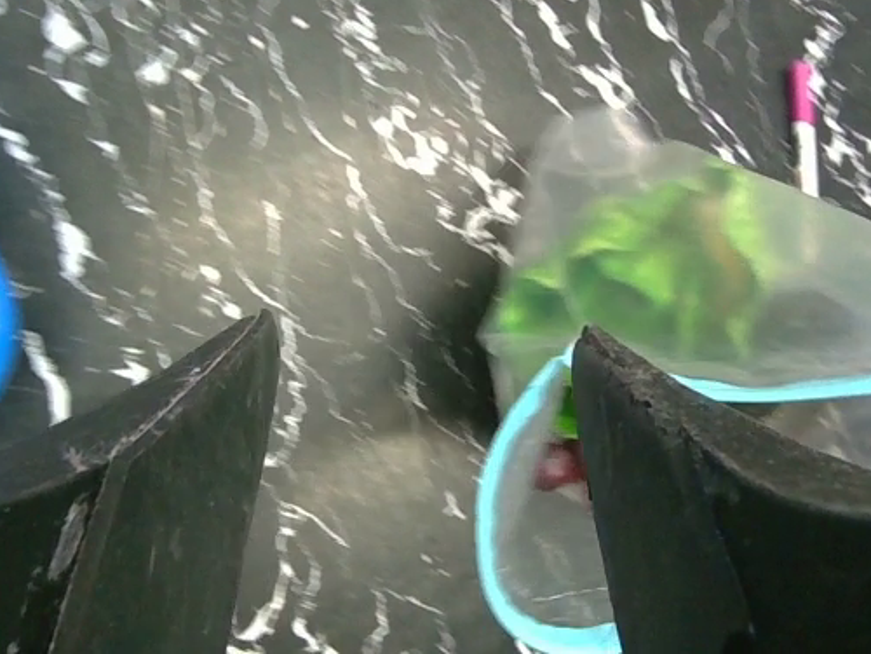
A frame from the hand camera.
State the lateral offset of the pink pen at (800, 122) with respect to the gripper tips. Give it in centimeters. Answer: Just about 24.7 centimeters to the right.
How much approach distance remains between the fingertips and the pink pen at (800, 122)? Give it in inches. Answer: Something like 12.0 inches.
